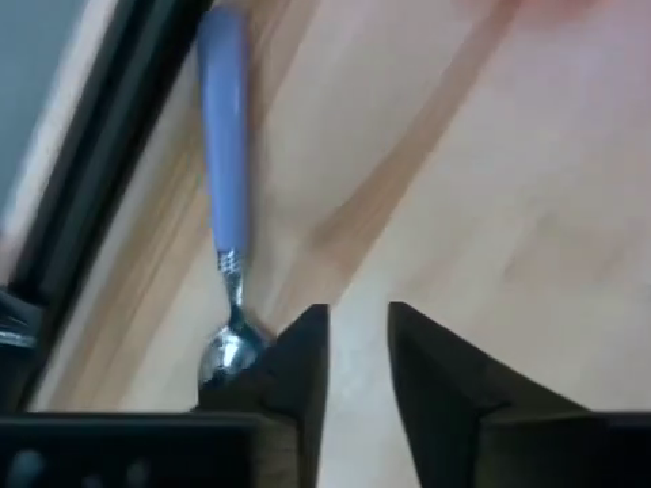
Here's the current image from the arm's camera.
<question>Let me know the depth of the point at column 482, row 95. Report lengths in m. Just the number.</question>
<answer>0.145</answer>
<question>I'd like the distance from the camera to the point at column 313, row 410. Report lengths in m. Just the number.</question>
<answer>0.064</answer>
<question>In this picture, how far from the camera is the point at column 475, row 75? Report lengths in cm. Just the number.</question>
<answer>14.4</answer>
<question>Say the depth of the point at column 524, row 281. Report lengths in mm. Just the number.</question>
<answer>153</answer>
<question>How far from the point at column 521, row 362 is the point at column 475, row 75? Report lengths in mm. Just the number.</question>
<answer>101</answer>
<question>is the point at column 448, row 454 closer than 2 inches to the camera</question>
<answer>no</answer>
